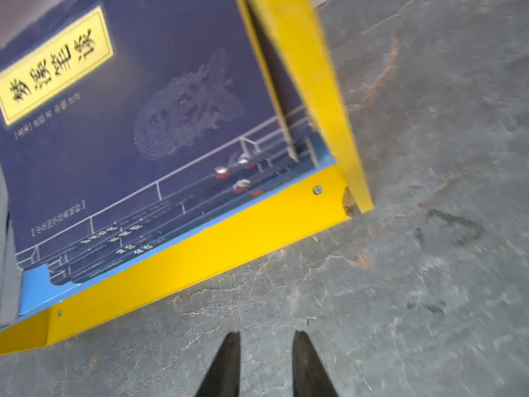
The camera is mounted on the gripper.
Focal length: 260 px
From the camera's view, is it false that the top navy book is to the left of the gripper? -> No.
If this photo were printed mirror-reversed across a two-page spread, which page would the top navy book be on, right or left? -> Right.
